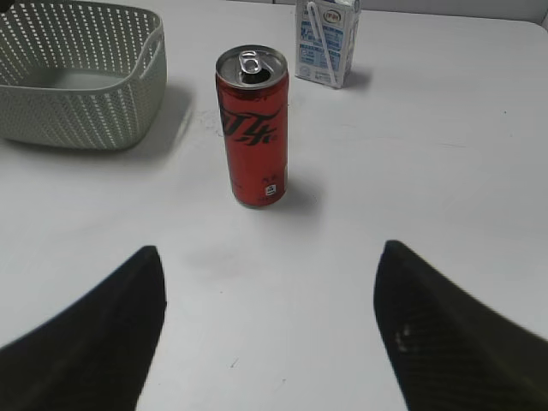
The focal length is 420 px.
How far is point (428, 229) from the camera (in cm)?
39.6
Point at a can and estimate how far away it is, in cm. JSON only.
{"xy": [251, 128], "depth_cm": 34.4}
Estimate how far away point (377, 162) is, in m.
0.454
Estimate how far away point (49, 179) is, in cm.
46.2
